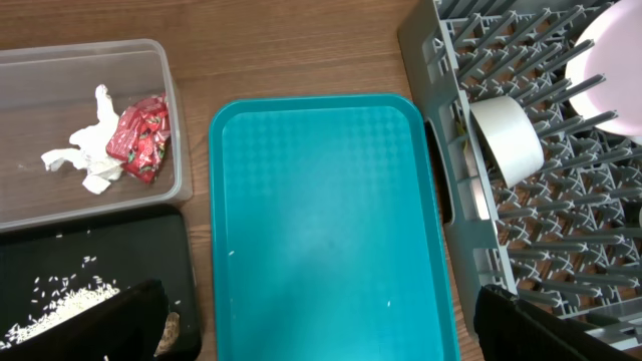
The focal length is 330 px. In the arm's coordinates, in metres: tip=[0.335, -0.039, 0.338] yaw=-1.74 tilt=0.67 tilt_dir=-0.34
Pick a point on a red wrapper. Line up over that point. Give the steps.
Red wrapper: at (139, 139)
Where the gripper would land: (285, 259)
Offset right in the image ≈ -0.177 m
Offset up in the image ≈ 0.137 m
Image right, in the arm's axes = (cos(yaw), sin(yaw)) = (cos(-1.74), sin(-1.74)) = (-0.168, -0.986)
Image up, in the arm's axes = (-sin(yaw), cos(yaw)) = (0.986, -0.168)
Move = offset right * image right + offset up * image up = -0.177 * (-0.168, -0.986) + 0.137 * (0.986, -0.168) = (0.165, 0.152) m
Target = tip + move = (0.335, -0.039) + (0.165, 0.152) = (0.500, 0.113) m
Length of the move = sqrt(0.165^2 + 0.152^2) = 0.224 m
Lined up before the move (within 0.02 m)? 0.224 >= 0.02, so no
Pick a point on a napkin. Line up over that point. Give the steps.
Napkin: at (82, 151)
Where the gripper would land: (285, 259)
Offset right in the image ≈ -0.250 m
Offset up in the image ≈ 0.127 m
Image right, in the arm's axes = (cos(yaw), sin(yaw)) = (cos(-1.74), sin(-1.74)) = (-0.168, -0.986)
Image up, in the arm's axes = (-sin(yaw), cos(yaw)) = (0.986, -0.168)
Move = offset right * image right + offset up * image up = -0.250 * (-0.168, -0.986) + 0.127 * (0.986, -0.168) = (0.167, 0.225) m
Target = tip + move = (0.335, -0.039) + (0.167, 0.225) = (0.502, 0.186) m
Length of the move = sqrt(0.167^2 + 0.225^2) = 0.280 m
Lined up before the move (within 0.02 m)? 0.280 >= 0.02, so no
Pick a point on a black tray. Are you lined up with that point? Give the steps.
Black tray: at (99, 255)
Where the gripper would land: (285, 259)
Offset right in the image ≈ -0.232 m
Offset up in the image ≈ 0.003 m
Image right, in the arm's axes = (cos(yaw), sin(yaw)) = (cos(-1.74), sin(-1.74)) = (-0.168, -0.986)
Image up, in the arm's axes = (-sin(yaw), cos(yaw)) = (0.986, -0.168)
Move = offset right * image right + offset up * image up = -0.232 * (-0.168, -0.986) + 0.003 * (0.986, -0.168) = (0.042, 0.228) m
Target = tip + move = (0.335, -0.039) + (0.042, 0.228) = (0.377, 0.189) m
Length of the move = sqrt(0.042^2 + 0.228^2) = 0.232 m
Lined up (within 0.02 m)? 0.232 >= 0.02, so no
